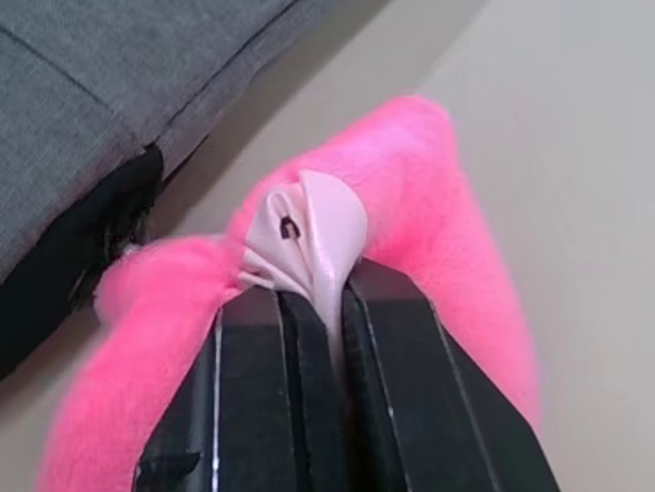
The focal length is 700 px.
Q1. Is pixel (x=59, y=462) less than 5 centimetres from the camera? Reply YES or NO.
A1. NO

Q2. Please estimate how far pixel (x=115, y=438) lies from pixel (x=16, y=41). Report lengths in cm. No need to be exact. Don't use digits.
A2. eight centimetres

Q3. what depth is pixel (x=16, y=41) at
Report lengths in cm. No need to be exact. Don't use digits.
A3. thirteen centimetres

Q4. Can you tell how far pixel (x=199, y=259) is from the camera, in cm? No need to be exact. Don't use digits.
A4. ten centimetres

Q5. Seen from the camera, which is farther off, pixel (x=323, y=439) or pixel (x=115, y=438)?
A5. pixel (x=115, y=438)

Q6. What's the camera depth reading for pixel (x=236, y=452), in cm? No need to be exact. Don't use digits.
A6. six centimetres

